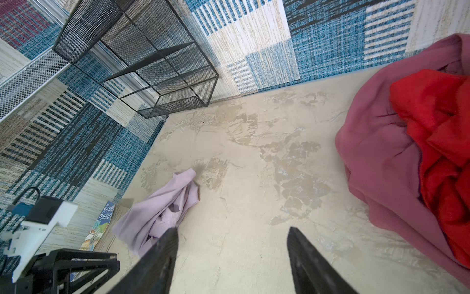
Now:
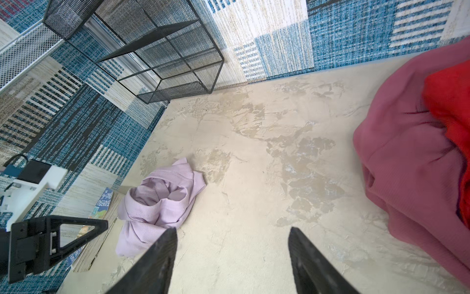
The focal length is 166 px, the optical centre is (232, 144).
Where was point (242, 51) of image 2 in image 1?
[235, 67]
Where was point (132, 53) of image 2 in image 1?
[133, 72]
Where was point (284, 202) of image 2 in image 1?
[278, 202]
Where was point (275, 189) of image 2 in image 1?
[269, 191]
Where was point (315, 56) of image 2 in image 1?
[300, 70]
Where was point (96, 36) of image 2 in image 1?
[99, 58]
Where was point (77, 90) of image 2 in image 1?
[81, 108]
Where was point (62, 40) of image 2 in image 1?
[69, 64]
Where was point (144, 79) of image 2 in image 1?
[144, 96]
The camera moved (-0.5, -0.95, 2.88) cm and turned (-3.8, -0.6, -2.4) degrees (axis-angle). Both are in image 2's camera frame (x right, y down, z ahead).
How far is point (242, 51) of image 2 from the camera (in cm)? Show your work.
In image 1: (235, 67)
Lens distortion: small, but non-square pixels can throw off triangulation
Depth ≈ 46.3 cm
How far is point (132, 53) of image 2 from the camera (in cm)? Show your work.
In image 1: (133, 72)
Lens distortion: small, but non-square pixels can throw off triangulation
Depth ≈ 58.9 cm
